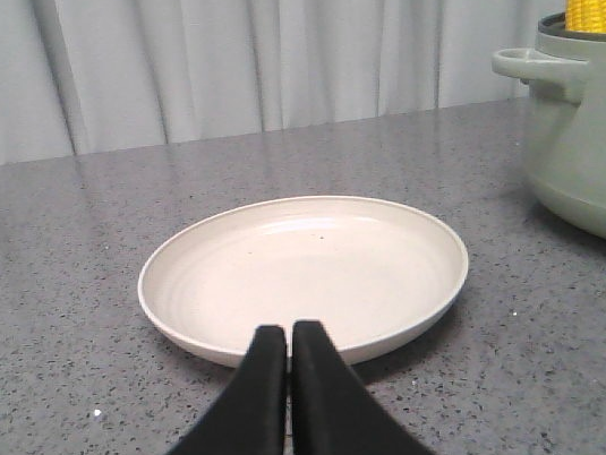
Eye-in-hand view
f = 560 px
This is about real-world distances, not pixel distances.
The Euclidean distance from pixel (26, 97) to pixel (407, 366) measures 0.610 meters.
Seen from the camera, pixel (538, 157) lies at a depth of 0.384 meters.
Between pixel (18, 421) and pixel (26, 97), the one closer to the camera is pixel (18, 421).
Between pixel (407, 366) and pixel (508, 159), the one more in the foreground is pixel (407, 366).
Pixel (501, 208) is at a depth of 0.436 meters.
